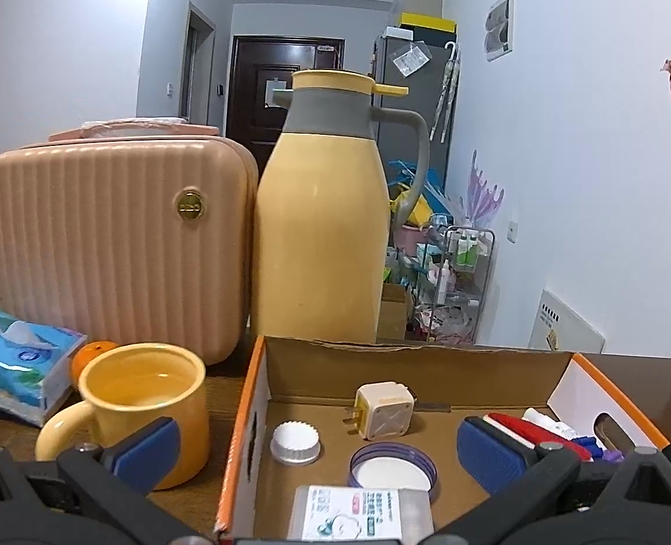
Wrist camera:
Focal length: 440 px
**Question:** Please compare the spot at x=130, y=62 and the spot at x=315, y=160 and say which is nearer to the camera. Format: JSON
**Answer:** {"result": "spot at x=315, y=160"}

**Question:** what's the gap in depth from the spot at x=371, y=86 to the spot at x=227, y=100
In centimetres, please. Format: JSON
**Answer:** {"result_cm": 393}

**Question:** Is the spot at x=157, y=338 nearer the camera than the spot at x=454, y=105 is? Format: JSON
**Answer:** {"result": true}

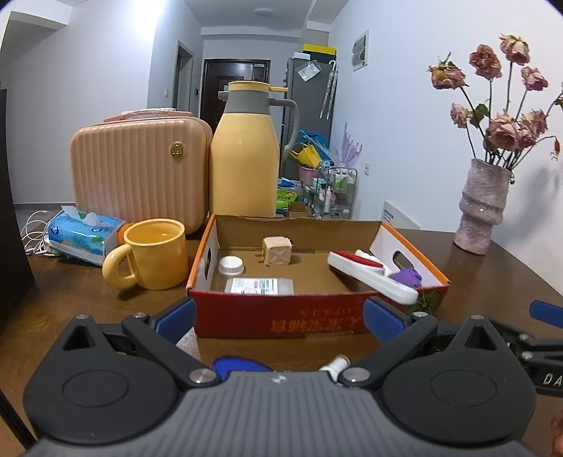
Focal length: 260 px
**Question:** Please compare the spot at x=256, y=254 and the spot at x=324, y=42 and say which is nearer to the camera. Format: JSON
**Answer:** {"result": "spot at x=256, y=254"}

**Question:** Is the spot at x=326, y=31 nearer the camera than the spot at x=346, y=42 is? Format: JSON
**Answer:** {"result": false}

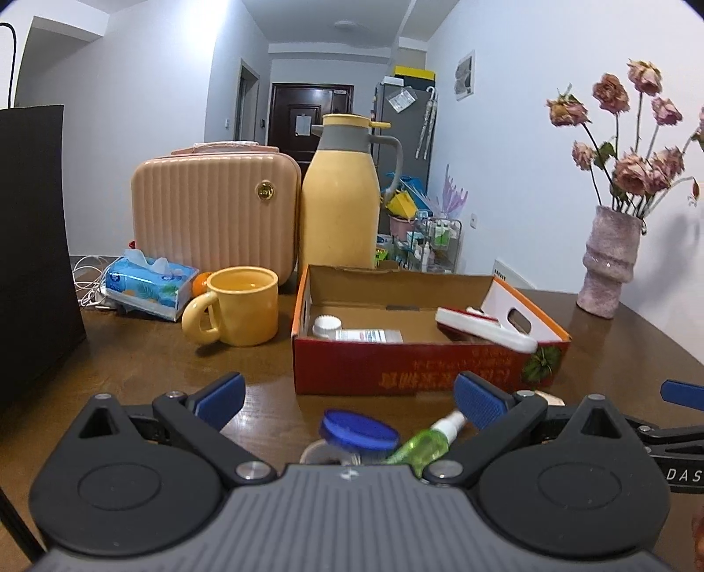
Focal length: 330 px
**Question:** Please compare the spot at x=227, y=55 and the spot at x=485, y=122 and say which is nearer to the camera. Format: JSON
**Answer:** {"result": "spot at x=485, y=122"}

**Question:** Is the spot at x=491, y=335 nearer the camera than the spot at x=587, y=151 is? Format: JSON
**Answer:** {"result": true}

